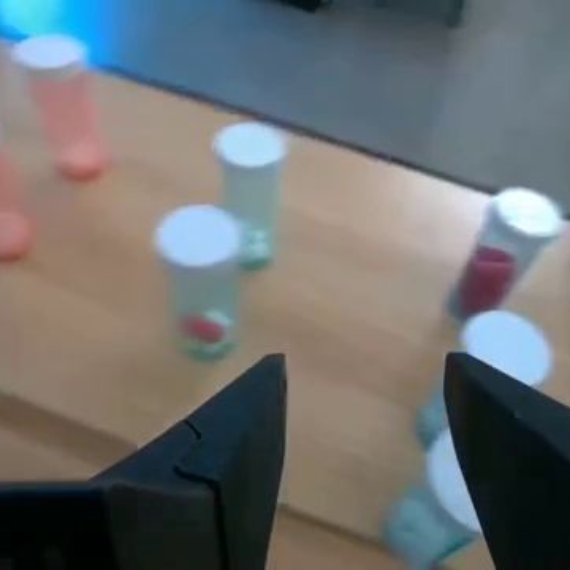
[request] How far are the gripper fingertips from the white cap at (502, 339)?
[reply] ~6.1 cm
[request] Work out how much the end effector should move sideways and vertically to point at the pink-red medicine bottle at (49, 56).
[reply] Left by 12.6 cm, up by 7.0 cm
[request] How far is the pink-red medicine bottle at (49, 56) from me, looking through this camera?
[reply] ~21.2 cm
